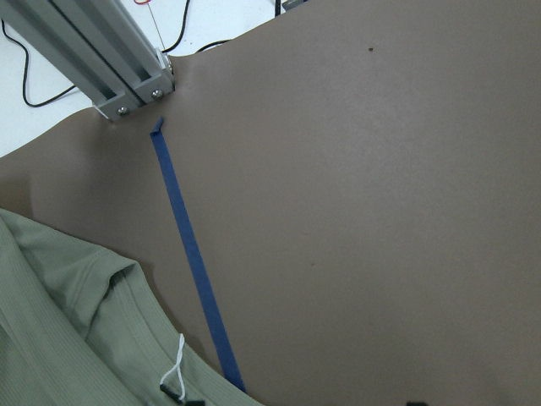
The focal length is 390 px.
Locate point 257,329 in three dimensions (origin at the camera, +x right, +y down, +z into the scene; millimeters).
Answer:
(-9, 82, 250)

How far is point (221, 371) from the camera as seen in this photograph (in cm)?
24.6

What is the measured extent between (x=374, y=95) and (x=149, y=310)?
8.87 inches

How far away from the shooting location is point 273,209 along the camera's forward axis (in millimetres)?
278

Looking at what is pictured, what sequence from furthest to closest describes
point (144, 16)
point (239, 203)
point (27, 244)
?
point (144, 16) > point (27, 244) > point (239, 203)

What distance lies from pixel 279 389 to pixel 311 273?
7.2cm

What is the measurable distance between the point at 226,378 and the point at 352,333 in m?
0.083

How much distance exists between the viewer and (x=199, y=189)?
0.982 feet

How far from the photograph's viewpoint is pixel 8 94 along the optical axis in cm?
56.2

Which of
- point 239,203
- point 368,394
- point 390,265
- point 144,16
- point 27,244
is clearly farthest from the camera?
point 144,16

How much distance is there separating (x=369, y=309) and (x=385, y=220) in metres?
0.058

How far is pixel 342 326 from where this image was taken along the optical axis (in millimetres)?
238

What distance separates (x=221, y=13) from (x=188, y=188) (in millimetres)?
320

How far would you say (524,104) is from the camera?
26.2cm

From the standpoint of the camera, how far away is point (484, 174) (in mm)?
251

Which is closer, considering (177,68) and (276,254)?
(276,254)

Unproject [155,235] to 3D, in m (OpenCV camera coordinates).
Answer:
(-0.087, 0.025, 0.294)

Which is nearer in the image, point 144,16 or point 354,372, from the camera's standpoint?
point 354,372

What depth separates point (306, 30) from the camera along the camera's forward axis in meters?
0.332

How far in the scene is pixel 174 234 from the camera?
0.952ft

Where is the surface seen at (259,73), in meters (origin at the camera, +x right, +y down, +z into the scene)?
(-0.010, -0.108, 0.327)

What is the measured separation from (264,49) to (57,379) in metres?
0.298

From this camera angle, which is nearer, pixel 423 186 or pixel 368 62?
pixel 423 186
